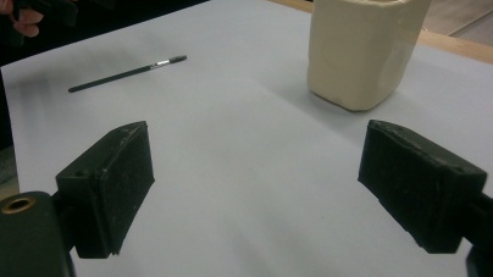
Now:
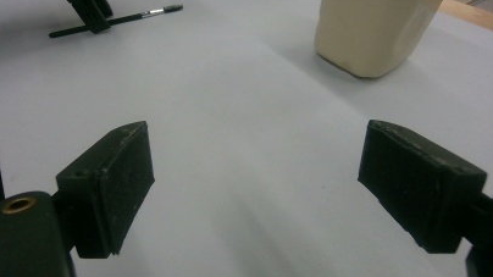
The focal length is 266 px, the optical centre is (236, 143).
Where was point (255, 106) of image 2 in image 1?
[256, 143]
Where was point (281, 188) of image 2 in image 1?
[283, 220]
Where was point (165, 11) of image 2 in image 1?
[170, 62]
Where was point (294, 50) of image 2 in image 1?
[290, 89]
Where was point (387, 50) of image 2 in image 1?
[373, 85]
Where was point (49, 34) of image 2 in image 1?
[69, 89]
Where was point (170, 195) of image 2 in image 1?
[179, 232]
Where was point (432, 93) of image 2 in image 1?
[422, 121]
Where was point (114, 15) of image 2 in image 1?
[125, 68]
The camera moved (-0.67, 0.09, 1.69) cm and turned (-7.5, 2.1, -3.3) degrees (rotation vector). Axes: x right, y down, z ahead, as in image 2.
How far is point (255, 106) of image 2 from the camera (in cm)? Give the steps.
In image 1: (256, 143)
Lens distortion: small
Without the rotation = (256, 143) rotated by (7.5, -2.1, 3.3) degrees = (247, 109)
Parallax in x = 247 - 255 = -8 px, too small to triangulate
Depth by eye ~ 24.0 cm
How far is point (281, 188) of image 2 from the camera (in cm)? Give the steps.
In image 1: (283, 220)
Lens distortion: small
Without the rotation = (283, 220) rotated by (7.5, -2.1, 3.3) degrees = (268, 185)
Parallax in x = 268 - 281 = -13 px
Pixels from centre = 268 - 236 = 32 px
Depth = (focal length * move right - pixels from centre * move ahead) / parallax = (266 * (-0.67) - 32 * 1.69) / (-13) = (-178.22 - 54.08) / (-13) = -232.3 / (-13) = 17.9 cm
